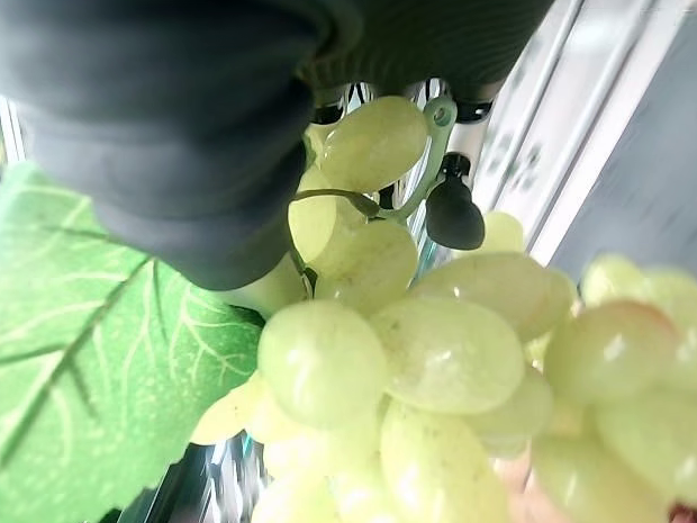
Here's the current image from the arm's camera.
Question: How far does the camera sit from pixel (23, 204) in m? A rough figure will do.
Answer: 0.06 m.

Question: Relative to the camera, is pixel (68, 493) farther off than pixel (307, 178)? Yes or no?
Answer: No.

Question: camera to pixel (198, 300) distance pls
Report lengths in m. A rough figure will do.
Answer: 0.08 m.

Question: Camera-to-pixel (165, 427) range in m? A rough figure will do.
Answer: 0.07 m.

